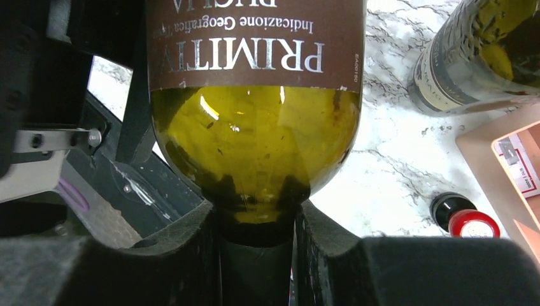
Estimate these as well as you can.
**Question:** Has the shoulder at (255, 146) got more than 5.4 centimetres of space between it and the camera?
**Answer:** Yes.

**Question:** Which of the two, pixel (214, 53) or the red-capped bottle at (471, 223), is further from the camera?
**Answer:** The red-capped bottle at (471, 223).

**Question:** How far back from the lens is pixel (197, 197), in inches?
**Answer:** 15.9 inches.

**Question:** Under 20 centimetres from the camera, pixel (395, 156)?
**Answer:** No.

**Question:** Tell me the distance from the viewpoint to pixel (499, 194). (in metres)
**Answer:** 0.250 metres.

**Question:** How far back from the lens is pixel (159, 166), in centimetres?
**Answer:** 42.0 centimetres.

